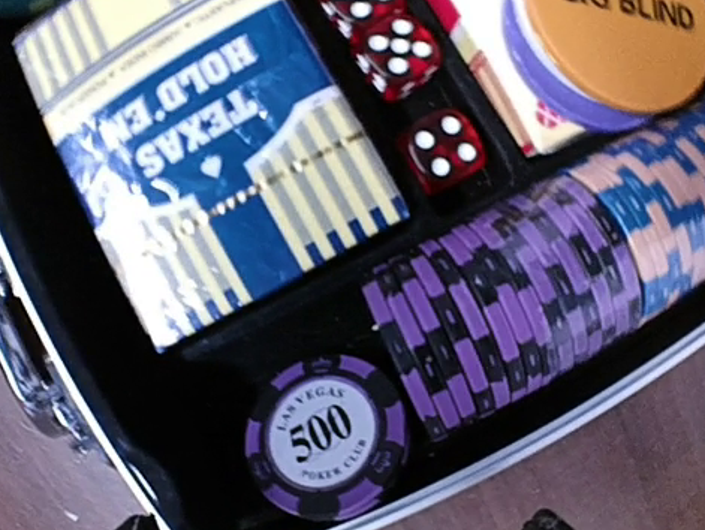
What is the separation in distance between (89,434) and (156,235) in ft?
0.169

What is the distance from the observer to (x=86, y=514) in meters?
0.141

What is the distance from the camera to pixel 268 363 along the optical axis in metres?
0.119

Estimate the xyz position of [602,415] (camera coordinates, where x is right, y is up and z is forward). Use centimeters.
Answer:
(7.5, -4.5, 13.6)

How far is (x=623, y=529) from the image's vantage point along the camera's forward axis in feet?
0.455

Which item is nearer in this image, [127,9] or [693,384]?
[127,9]

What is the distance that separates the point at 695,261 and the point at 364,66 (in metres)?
0.084

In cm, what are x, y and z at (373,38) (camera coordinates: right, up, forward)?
(0.5, 5.1, 10.7)

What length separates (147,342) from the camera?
4.36 inches

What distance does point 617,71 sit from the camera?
9.0cm

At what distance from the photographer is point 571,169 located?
0.324 ft

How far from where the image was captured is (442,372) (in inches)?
3.52

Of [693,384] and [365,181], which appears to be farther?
[693,384]

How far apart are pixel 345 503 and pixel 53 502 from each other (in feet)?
0.370

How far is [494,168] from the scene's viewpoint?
11.1 cm

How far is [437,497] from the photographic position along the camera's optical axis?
0.339 ft

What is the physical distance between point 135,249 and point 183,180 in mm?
19

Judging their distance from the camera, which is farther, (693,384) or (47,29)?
(693,384)

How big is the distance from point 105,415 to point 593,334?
102 mm

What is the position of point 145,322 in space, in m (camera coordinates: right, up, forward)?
(-0.047, -0.013, 0.108)

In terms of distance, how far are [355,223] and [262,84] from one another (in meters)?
0.036
